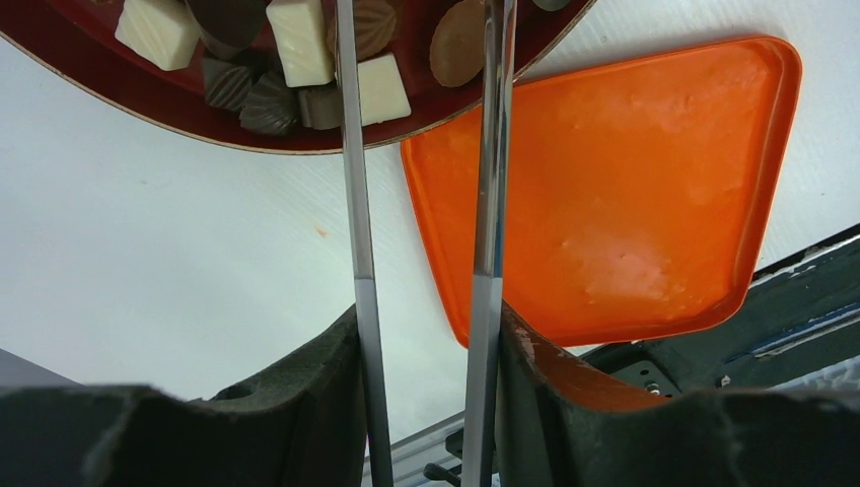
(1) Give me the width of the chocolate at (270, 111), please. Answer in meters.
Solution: 0.022
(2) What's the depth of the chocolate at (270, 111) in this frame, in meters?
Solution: 0.192
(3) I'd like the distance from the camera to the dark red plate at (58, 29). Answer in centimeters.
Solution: 19.0
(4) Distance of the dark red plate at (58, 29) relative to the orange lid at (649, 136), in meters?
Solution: 0.276
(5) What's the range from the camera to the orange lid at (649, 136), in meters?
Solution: 0.219
